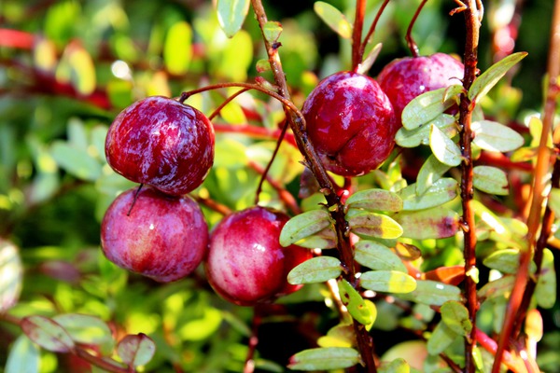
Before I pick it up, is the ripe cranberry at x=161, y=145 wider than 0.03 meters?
No
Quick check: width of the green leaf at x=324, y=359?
Somewhere near 0.003 meters.
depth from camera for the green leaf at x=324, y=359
That's 0.152 meters.
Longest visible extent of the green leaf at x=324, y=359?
About 0.011 meters, I think.
